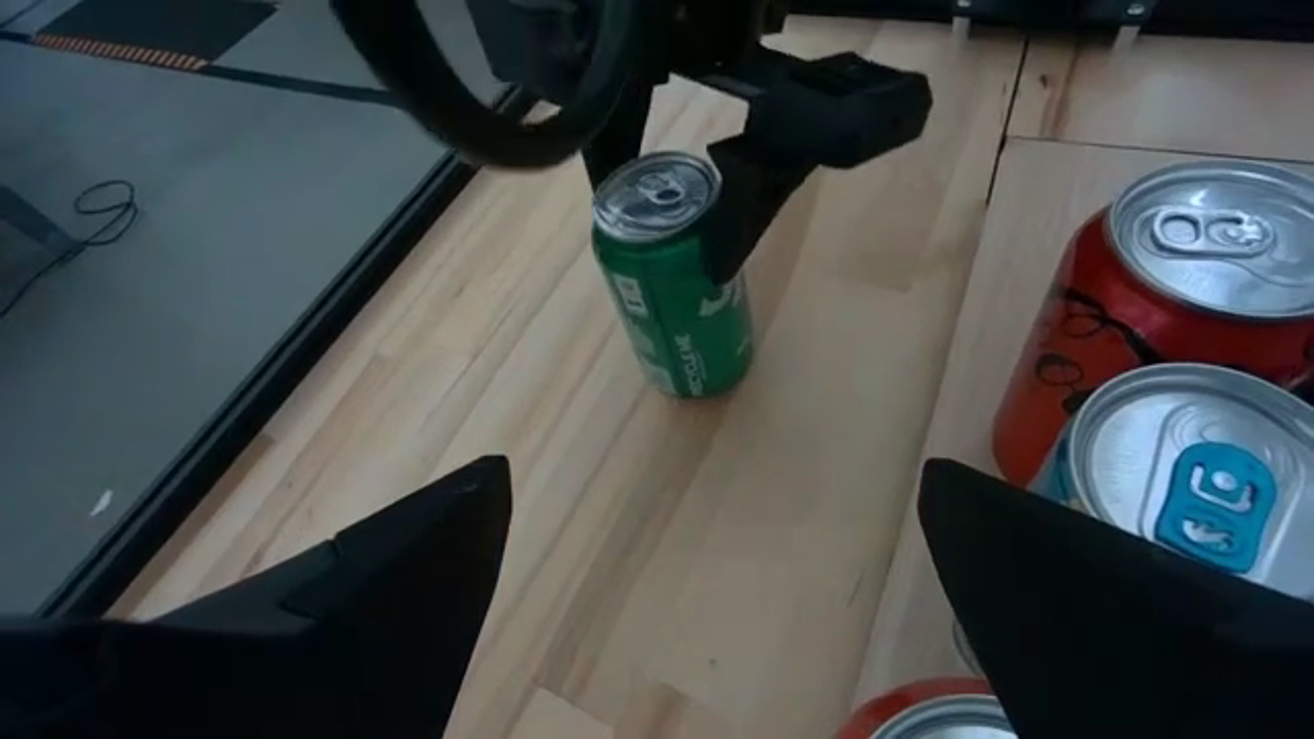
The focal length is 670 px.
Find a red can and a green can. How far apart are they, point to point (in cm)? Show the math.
Red can: at (1183, 280), depth ~ 16.0 cm
Green can: at (686, 319), depth ~ 30.3 cm
Difference in the image plane ~ 11.6 cm
Depth difference = 30.3 - 16.0 = 14.3 cm
Total distance = sqrt(difference in the image plane**2 + depth difference**2) = sqrt(11.6**2 + 14.3**2) = 18.4 cm
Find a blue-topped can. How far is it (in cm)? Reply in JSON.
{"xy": [1179, 460], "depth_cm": 12.6}
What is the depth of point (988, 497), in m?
0.089
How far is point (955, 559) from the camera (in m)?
0.097
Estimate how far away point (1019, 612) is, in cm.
8.3
